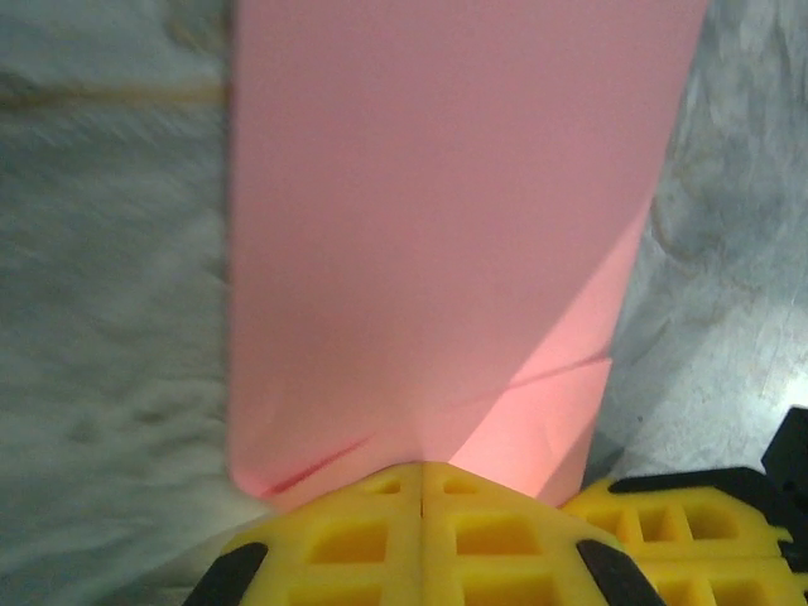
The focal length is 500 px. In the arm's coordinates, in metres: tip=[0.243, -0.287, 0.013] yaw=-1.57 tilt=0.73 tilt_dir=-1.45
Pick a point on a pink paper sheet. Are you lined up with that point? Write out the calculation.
Pink paper sheet: pixel (447, 164)
Spot straight below the gripper: (412, 486)
Gap right in the image ≈ 0.007 m
Gap up in the image ≈ 0.058 m
Image right, in the arm's axes = (cos(yaw), sin(yaw)) = (cos(-1.57), sin(-1.57)) = (0.001, -1.000)
Image up, in the arm's axes = (-sin(yaw), cos(yaw)) = (1.000, 0.001)
Move = gap right × image right + gap up × image up = 0.007 × (0.001, -1.000) + 0.058 × (1.000, 0.001) = (0.058, -0.007) m
Target = tip + move = (0.243, -0.287) + (0.058, -0.007) = (0.301, -0.294) m
Distance to move = √(0.058² + (-0.007)²) = 0.058 m
Lined up (within 0.02 m)? 0.058 ≥ 0.02, so no
